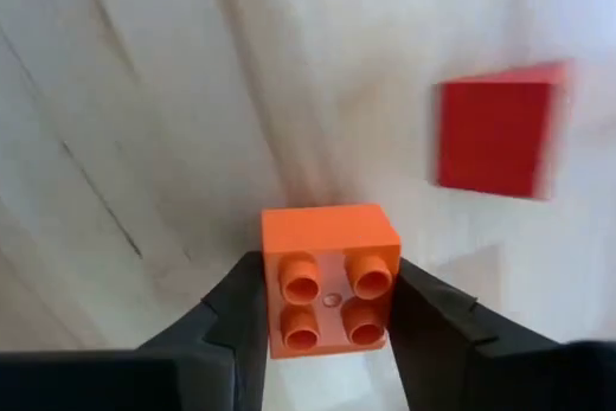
Measure the width of the small orange four-stud brick from the image. (Unit: inches)
1.1 inches
Estimate how far from the lens the small orange four-stud brick is. (Unit: inches)
3.6 inches
I'd like the distance from the camera to the red cube. (Unit: inches)
4.2 inches
